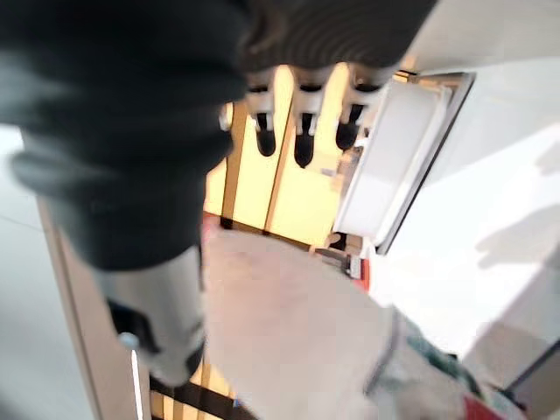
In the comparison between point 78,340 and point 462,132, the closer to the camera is point 462,132.
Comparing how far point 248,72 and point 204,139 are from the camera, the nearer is point 204,139.
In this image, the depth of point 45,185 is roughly 5 centimeters.
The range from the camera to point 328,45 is 8 centimeters.
